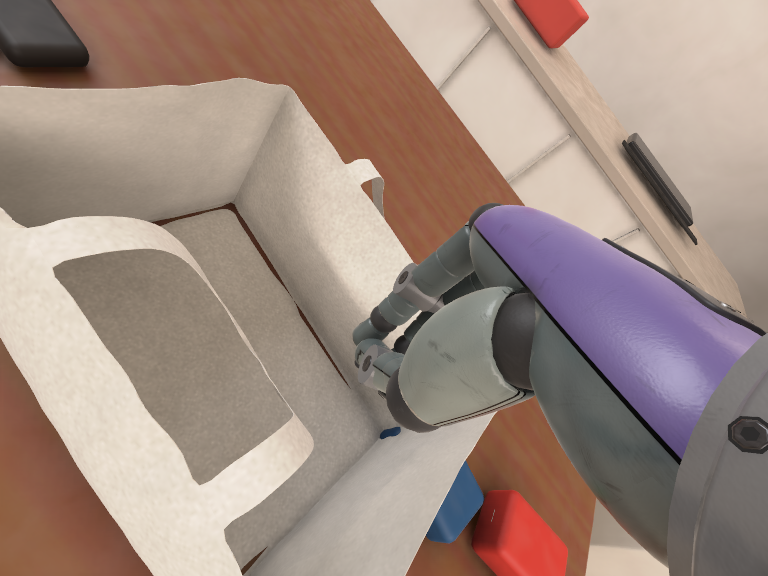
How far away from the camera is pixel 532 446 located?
665 millimetres

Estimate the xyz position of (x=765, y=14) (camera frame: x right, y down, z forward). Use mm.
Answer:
(1488, -1067, 1431)

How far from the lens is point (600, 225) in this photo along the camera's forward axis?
4.105ft

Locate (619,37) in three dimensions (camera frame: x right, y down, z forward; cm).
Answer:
(108.1, -115.0, 168.4)

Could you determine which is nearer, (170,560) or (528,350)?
(528,350)

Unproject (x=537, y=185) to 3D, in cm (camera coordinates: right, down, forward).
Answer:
(54.3, -36.3, 129.9)

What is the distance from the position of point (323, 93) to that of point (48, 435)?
2.254ft

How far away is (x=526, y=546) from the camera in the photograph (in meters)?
0.484

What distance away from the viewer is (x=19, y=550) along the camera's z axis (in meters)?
0.276

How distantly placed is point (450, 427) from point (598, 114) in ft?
4.536

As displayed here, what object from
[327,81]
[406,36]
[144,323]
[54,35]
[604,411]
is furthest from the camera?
[406,36]

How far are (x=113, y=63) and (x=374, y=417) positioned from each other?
58.9cm

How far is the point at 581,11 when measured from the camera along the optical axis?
44.67 inches

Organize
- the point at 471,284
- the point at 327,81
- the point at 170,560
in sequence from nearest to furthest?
1. the point at 471,284
2. the point at 170,560
3. the point at 327,81

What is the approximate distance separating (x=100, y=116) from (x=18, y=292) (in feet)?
0.476

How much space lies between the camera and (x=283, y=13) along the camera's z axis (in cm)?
76.9

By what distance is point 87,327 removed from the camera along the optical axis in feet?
0.656

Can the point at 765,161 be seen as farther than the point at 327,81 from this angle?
Yes

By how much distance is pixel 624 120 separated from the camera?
71.53 inches

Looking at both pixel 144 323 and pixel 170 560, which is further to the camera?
pixel 144 323

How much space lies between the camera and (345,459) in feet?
1.468

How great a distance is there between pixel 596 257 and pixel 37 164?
14.94 inches

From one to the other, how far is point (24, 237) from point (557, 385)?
10.56 inches
